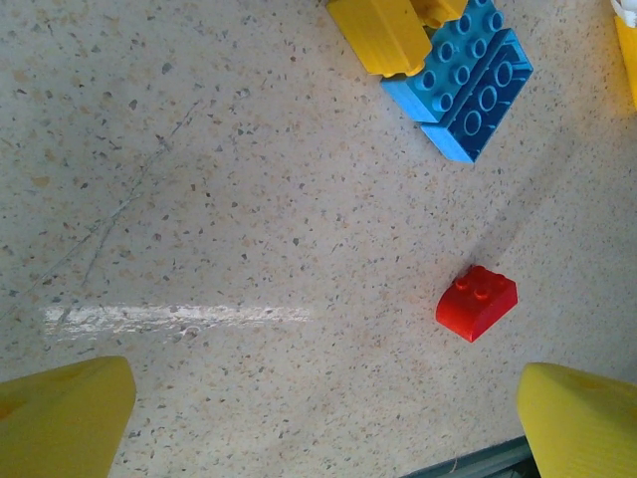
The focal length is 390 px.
For the red brick at (477, 302), is its width over 3 cm? True or false? Answer: true
In terms of depth, which comes first from the camera: the orange-yellow brick at (383, 34) or the blue brick at (460, 81)? Tell me briefly. Answer: the orange-yellow brick
